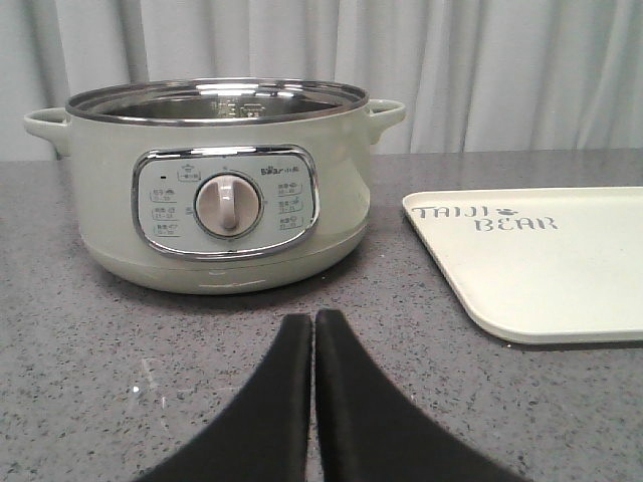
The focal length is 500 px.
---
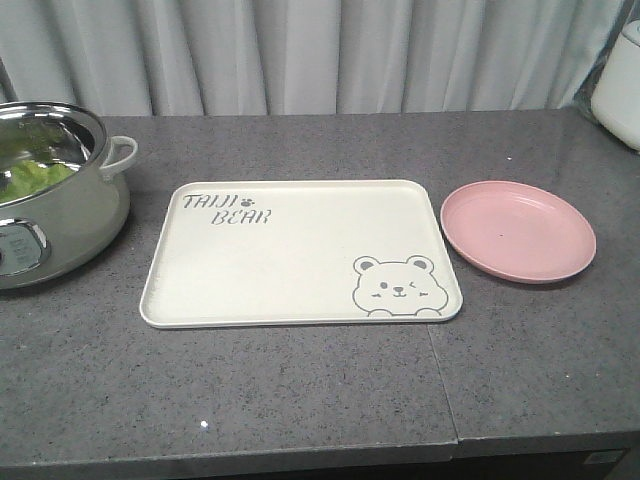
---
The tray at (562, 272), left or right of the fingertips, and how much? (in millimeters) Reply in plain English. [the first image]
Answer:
About 205 mm right, I think.
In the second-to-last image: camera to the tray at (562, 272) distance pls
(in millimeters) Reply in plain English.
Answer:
396 mm from the camera.
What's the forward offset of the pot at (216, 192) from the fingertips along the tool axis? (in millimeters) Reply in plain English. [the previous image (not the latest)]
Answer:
Roughly 193 mm ahead of the tips.
